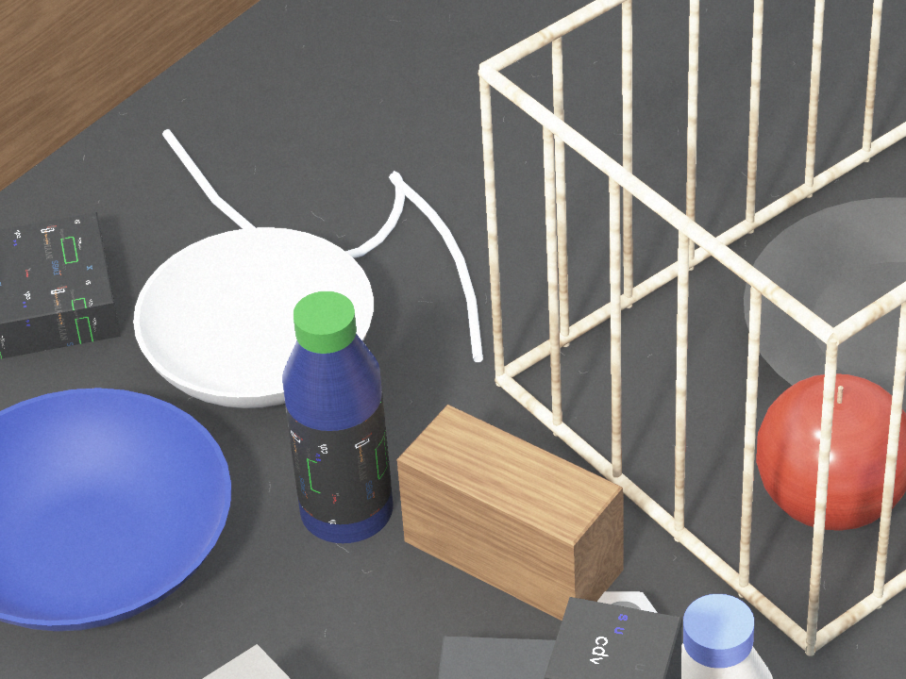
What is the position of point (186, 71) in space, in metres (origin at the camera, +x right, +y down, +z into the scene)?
(-0.164, -0.165, 1.671)

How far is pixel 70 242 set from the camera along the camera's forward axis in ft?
5.007

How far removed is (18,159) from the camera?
1.925m

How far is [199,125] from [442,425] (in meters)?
0.352

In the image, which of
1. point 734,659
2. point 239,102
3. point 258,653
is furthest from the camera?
point 239,102

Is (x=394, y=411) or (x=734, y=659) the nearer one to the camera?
(x=734, y=659)

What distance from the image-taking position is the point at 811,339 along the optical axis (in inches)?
58.12

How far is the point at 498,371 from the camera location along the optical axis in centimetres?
146.2

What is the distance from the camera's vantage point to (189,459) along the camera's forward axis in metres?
1.412

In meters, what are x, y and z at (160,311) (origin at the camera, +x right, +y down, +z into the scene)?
(-0.160, -0.015, 1.492)

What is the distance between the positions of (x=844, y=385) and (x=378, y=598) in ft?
0.842

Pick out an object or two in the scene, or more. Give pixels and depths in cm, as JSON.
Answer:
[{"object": "bottle", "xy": [336, 422], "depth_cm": 133.3}]

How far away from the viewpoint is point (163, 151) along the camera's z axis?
1619 mm

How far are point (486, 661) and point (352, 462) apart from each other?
13.0 centimetres

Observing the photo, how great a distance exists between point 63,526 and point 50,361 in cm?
12.6

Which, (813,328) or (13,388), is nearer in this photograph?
(813,328)

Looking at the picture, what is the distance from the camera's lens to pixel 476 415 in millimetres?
1457

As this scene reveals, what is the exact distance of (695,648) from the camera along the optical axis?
1.154 metres
